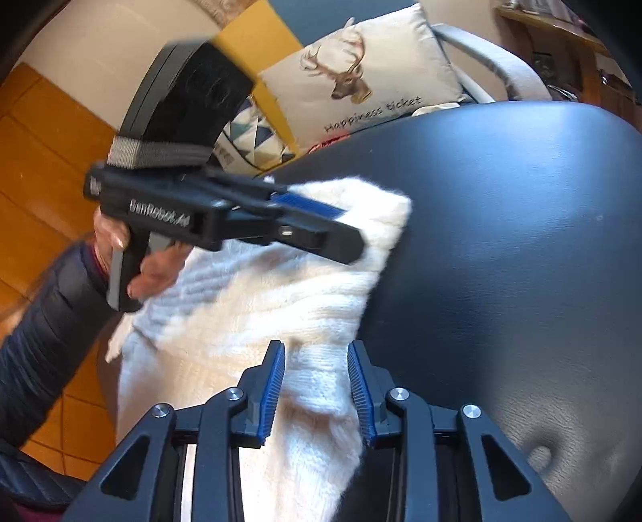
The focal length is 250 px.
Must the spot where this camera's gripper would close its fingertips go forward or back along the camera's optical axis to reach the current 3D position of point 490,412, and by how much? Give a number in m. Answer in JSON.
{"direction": "back", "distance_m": 0.036}

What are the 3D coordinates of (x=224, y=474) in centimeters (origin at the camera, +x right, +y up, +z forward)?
(-2.2, -4.6, 4.1)

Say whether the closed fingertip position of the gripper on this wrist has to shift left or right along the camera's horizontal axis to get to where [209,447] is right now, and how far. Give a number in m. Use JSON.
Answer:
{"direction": "left", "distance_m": 0.030}

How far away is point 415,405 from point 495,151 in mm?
226

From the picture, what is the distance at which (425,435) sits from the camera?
0.054 m

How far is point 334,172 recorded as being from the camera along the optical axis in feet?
0.835

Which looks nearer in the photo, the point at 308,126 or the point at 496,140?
the point at 496,140

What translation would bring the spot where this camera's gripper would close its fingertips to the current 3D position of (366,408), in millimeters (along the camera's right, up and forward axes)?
(15, -6, -58)

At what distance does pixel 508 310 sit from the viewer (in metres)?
0.110

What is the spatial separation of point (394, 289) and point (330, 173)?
16.6 cm

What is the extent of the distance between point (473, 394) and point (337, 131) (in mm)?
634

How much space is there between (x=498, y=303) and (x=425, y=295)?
0.156 feet

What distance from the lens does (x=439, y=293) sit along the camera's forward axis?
139 millimetres

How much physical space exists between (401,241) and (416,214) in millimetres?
27

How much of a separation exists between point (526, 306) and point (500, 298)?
0.059 ft

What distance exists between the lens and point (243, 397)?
0.232 ft

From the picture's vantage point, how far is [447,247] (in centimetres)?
14.9

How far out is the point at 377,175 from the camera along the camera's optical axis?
0.719 ft

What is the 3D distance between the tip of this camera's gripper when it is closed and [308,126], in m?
0.610

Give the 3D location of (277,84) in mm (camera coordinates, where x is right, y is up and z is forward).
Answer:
(-99, 484, 459)

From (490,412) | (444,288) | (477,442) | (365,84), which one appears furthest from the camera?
(365,84)

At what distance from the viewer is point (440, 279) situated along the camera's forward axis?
142 millimetres

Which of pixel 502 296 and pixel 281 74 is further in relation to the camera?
pixel 281 74

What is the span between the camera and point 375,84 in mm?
412

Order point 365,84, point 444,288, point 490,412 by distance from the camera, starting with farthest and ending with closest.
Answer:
point 365,84
point 444,288
point 490,412

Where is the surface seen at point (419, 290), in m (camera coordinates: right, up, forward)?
(0.066, -0.007, 0.147)

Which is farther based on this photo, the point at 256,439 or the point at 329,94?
the point at 329,94
